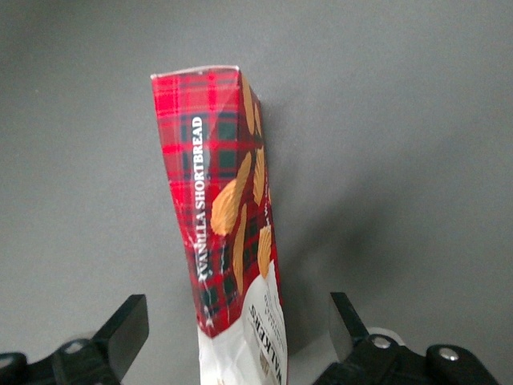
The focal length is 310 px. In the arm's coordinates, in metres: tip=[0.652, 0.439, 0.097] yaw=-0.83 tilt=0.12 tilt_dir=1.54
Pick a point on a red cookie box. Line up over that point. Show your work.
Red cookie box: at (228, 216)
Spot straight below the gripper: (235, 296)
Error right in the picture ~ 0.000 m
Error up in the picture ~ 0.045 m
Picture right, in the arm's axes = (cos(yaw), sin(yaw)) = (cos(-0.83), sin(-0.83)) = (0.675, -0.738)
Picture up, in the arm's axes = (-sin(yaw), cos(yaw)) = (0.738, 0.675)
Move = error right * picture right + error up * picture up = 0.000 * (0.675, -0.738) + 0.045 * (0.738, 0.675) = (0.033, 0.030) m
New position = tip + move = (0.652, 0.439) + (0.033, 0.030) = (0.685, 0.469) m
Length of the move = sqrt(0.033**2 + 0.030**2) = 0.045 m
Lined up already (within 0.02 m)? 0.045 >= 0.02, so no
